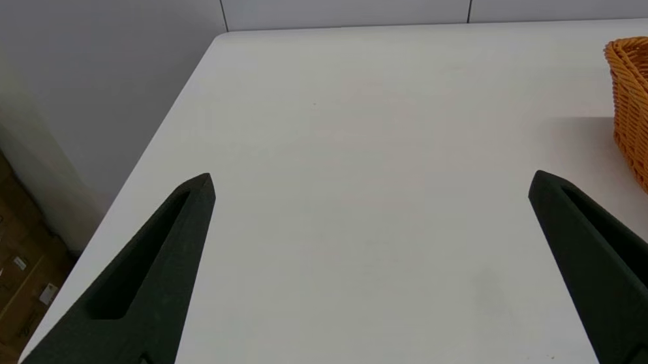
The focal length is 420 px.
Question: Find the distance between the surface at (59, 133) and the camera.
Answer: Roughly 90.9 cm

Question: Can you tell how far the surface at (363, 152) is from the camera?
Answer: Roughly 45.3 cm

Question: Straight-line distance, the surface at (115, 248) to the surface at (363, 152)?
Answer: Roughly 25.3 cm

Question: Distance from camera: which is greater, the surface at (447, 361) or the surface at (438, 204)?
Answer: The surface at (438, 204)

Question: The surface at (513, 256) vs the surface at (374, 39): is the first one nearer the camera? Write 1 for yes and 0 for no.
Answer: 1

